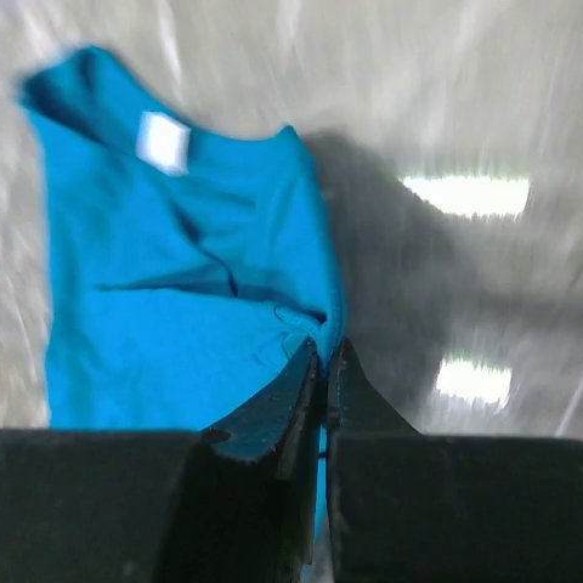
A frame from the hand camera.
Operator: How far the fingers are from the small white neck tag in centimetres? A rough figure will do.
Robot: 14
